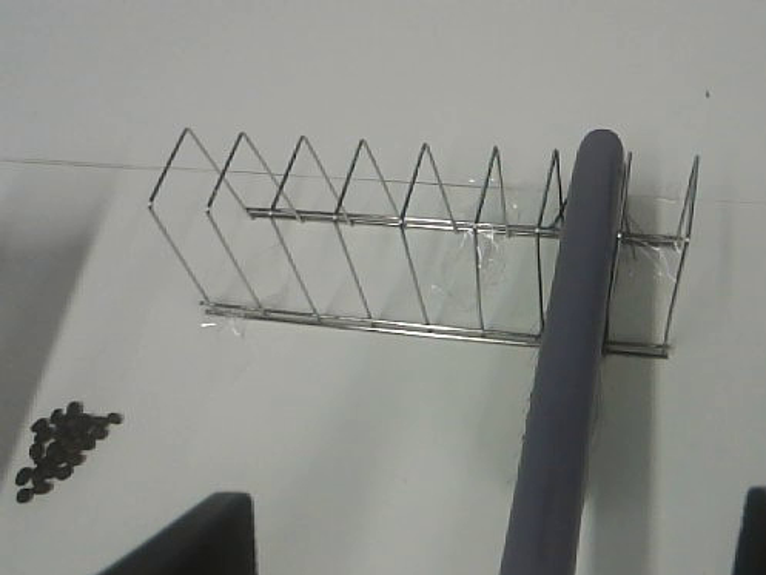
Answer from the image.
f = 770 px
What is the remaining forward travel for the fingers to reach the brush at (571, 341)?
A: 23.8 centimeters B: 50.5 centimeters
A
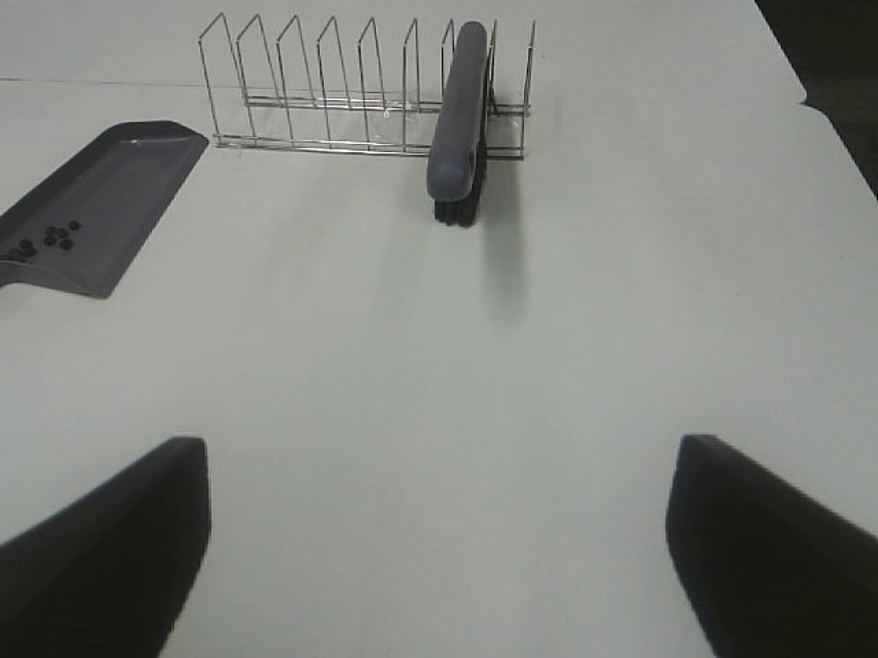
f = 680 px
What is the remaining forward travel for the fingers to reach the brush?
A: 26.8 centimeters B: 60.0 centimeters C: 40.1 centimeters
C
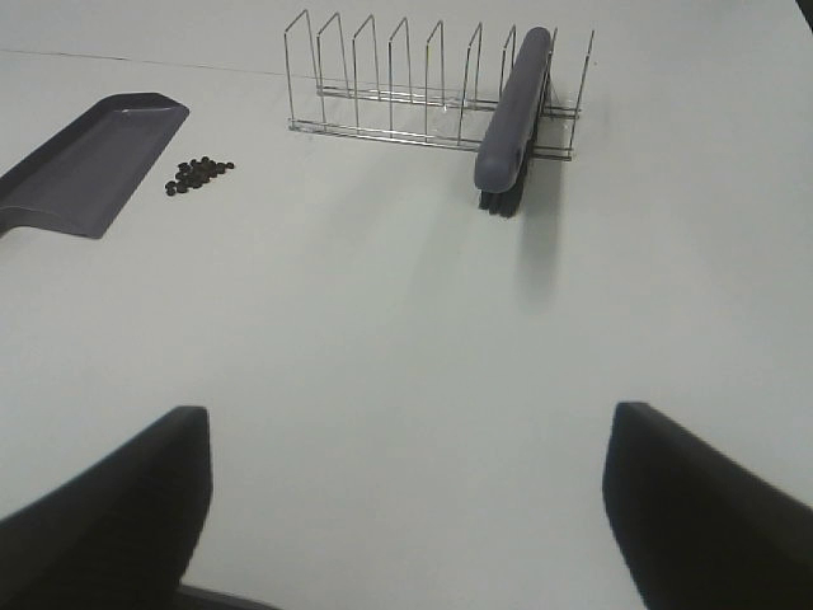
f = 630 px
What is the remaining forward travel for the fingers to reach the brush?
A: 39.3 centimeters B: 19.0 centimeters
A
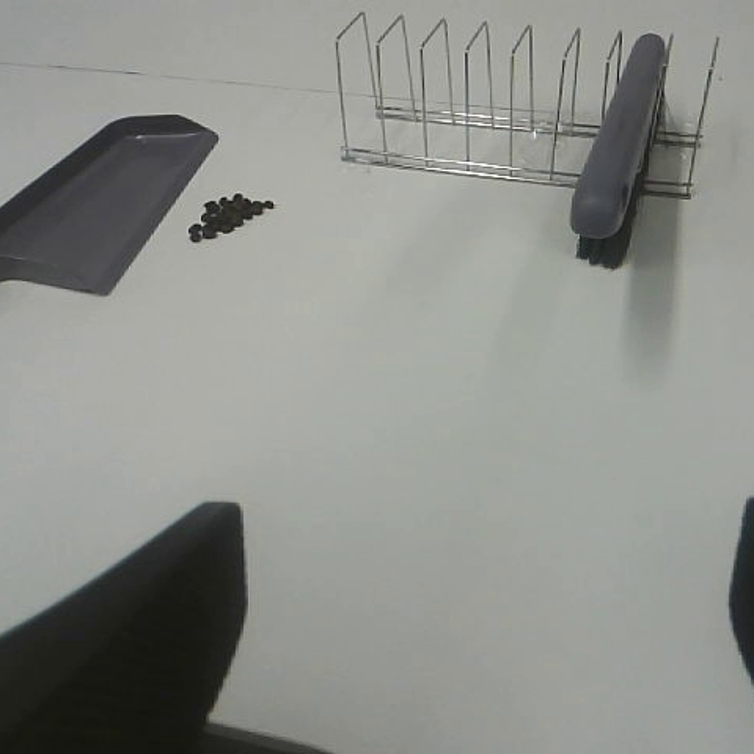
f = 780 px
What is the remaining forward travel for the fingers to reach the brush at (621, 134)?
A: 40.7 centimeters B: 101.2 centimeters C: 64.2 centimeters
A
